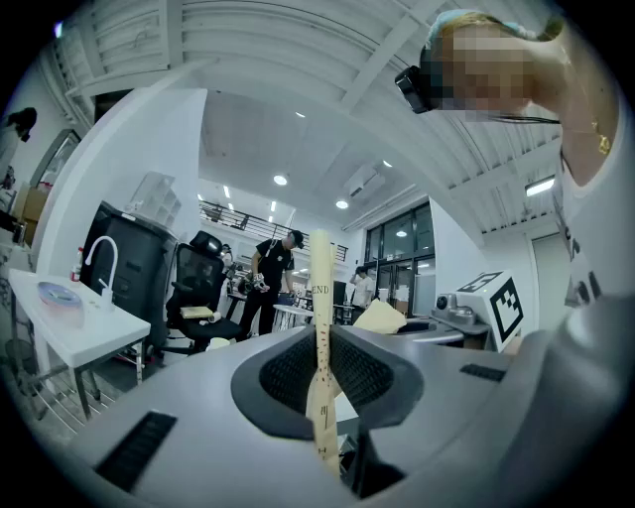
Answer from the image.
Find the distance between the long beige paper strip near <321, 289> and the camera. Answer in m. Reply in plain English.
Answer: Roughly 0.11 meters from the viewpoint.
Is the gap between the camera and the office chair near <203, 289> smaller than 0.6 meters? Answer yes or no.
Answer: No.
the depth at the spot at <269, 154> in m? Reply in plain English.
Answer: Close to 4.77 meters.
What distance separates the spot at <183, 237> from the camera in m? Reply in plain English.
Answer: The depth is 2.66 meters.
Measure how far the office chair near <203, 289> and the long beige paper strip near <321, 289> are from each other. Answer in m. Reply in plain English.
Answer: roughly 1.56 meters
